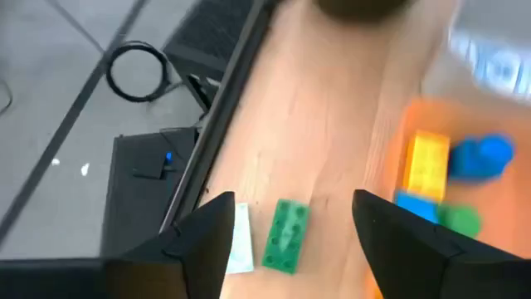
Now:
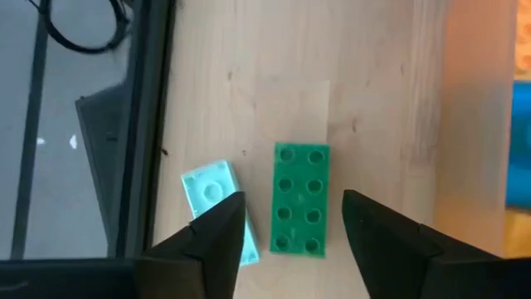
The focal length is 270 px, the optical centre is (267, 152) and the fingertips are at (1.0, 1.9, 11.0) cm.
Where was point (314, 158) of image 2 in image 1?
[299, 211]
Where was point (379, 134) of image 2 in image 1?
[340, 210]
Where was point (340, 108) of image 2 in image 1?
[320, 189]
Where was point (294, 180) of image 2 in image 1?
[285, 222]
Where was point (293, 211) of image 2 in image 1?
[281, 240]
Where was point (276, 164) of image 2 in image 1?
[276, 211]
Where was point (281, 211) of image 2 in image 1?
[274, 239]
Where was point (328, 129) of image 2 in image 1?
[311, 199]
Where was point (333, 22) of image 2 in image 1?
[325, 140]
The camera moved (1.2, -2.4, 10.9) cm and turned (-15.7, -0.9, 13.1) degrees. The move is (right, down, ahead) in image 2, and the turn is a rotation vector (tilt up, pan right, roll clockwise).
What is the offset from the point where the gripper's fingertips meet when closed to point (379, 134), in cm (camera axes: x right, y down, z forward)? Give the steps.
Same point in image 1: (340, 210)
Lens distortion: small
Corrected for the turn = (340, 210) rotated by (15.7, 0.9, -13.1) degrees = (346, 118)
Parallax in x = 346 - 379 = -33 px
Pixels from centre = 346 - 267 = 79 px
Depth = (focal length * move right - pixels from centre * move ahead) / parallax = (270 * 1.2 - 79 * 10.9) / (-33) = (324 - 861.1) / (-33) = -537.1 / (-33) = 16.3 cm
Right of the camera = (x - centre x) * depth / focal length = (379 - 267) * 16.3 / 270 = 6.8 cm
Down from the camera = (y - centre y) * depth / focal length = (134 - 152) * 16.3 / 270 = -1.1 cm
Offset = (right, down, depth) - fingertips = (6.8, -1.1, 16.3) - (1.0, 1.9, 11.0) = (5.8, -3.0, 5.3) cm
If I closed now, would that point be between the fingertips? no
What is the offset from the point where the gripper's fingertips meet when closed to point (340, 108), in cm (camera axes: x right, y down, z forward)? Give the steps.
Same point in image 1: (320, 189)
Lens distortion: small
Corrected for the turn = (320, 189) rotated by (15.7, 0.9, -13.1) degrees = (323, 102)
Parallax in x = 323 - 340 = -17 px
Pixels from centre = 323 - 267 = 56 px
Depth = (focal length * move right - pixels from centre * move ahead) / parallax = (270 * 1.2 - 56 * 10.9) / (-17) = (324 - 610.4) / (-17) = -286.4 / (-17) = 16.8 cm
Right of the camera = (x - centre x) * depth / focal length = (340 - 267) * 16.8 / 270 = 4.5 cm
Down from the camera = (y - centre y) * depth / focal length = (108 - 152) * 16.8 / 270 = -2.7 cm
Offset = (right, down, depth) - fingertips = (4.5, -2.7, 16.8) - (1.0, 1.9, 11.0) = (3.5, -4.6, 5.8) cm
If I closed now, would that point be between the fingertips? no
